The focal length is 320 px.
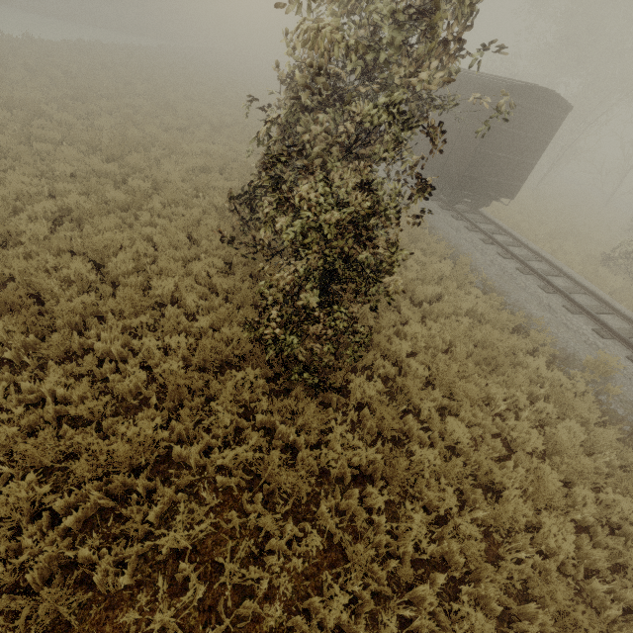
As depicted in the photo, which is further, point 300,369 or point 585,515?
point 585,515

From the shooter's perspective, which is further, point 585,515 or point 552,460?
point 552,460

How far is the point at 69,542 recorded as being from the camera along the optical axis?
3514 millimetres

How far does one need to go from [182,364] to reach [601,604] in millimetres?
7276

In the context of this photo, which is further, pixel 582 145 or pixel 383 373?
pixel 582 145

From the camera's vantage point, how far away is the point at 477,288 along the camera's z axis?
10.5 metres

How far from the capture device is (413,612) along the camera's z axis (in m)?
3.67

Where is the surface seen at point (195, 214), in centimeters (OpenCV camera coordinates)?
(-351, -297, 917)

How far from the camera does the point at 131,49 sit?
105ft

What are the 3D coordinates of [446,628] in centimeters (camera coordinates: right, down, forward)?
(155, 372, 378)

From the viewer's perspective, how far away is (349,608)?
382 cm

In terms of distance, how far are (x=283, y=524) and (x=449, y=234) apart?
12.1 metres

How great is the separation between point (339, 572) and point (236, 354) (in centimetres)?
389

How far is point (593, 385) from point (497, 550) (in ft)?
17.5

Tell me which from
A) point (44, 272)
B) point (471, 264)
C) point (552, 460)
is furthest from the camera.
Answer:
point (471, 264)

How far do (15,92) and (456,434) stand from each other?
2046cm

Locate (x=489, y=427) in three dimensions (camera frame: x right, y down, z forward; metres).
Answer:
(3.42, 2.20, 6.27)

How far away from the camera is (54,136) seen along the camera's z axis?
11281 millimetres

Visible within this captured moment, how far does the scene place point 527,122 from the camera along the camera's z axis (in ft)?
39.7

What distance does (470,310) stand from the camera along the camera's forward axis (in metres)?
9.42

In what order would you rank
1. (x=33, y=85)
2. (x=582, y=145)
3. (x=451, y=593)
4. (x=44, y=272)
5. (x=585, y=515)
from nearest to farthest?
(x=451, y=593) → (x=585, y=515) → (x=44, y=272) → (x=33, y=85) → (x=582, y=145)
